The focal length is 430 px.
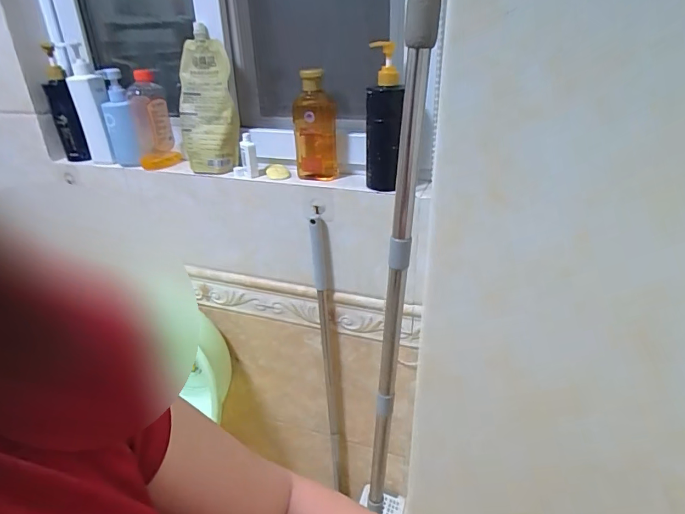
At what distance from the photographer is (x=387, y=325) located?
2.045ft

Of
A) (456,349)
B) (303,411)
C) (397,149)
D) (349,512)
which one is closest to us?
(349,512)

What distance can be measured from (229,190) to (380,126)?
0.290m

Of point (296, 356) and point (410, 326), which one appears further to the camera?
point (296, 356)

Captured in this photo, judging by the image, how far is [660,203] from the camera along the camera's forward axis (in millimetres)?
417

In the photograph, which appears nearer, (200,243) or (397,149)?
(397,149)

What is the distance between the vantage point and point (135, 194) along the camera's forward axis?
0.825m

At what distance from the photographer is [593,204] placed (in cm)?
44.0

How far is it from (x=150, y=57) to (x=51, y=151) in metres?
0.405

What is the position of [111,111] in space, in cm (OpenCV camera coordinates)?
(-39.6, -24.9, 74.4)

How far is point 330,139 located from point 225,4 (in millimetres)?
270

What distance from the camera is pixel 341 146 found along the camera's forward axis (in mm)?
744

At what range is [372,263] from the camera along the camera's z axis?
759 millimetres

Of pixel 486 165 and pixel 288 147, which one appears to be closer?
pixel 486 165

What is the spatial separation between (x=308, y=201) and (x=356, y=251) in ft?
0.397

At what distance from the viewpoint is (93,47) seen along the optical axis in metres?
0.819

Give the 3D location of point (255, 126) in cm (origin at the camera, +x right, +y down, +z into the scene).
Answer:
(-15.5, -23.2, 77.3)

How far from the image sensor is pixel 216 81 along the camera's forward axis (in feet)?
2.239

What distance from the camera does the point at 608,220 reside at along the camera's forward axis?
442 mm

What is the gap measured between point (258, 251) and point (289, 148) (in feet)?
0.653

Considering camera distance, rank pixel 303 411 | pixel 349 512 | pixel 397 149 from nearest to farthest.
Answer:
pixel 349 512, pixel 397 149, pixel 303 411

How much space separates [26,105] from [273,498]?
0.828 meters

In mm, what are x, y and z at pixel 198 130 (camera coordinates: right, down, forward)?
(-244, -214, 738)
